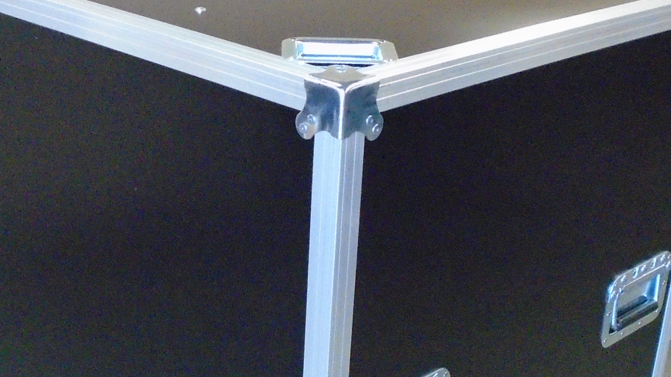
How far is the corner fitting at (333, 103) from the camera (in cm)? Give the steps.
Edges: (295, 120), (383, 120)
Real size ≈ 7.7 cm
Size in pixels = 383 - 295 = 88 px
Focal length ≈ 1120 px
Distance = focal length · real size / size in pixels = 1120 · 7.7 / 88 = 98.0 cm
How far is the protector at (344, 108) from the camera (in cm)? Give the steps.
Edges: (295, 120), (383, 120)
Real size ≈ 7.7 cm
Size in pixels = 383 - 295 = 88 px
Distance = focal length · real size / size in pixels = 1120 · 7.7 / 88 = 98.0 cm
